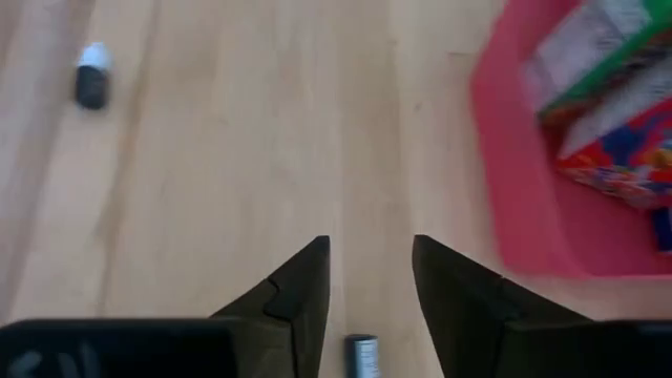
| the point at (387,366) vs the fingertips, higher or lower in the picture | lower |
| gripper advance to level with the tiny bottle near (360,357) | 0.051 m |
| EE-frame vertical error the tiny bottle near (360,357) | down by 0.100 m |
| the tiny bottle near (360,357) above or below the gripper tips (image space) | below |
